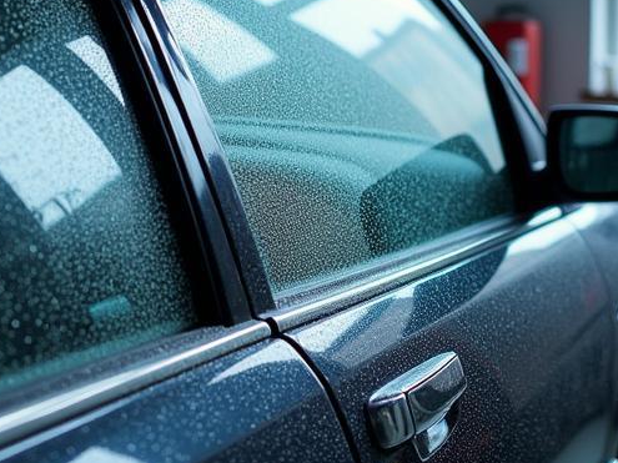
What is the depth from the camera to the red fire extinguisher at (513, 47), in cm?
561.3
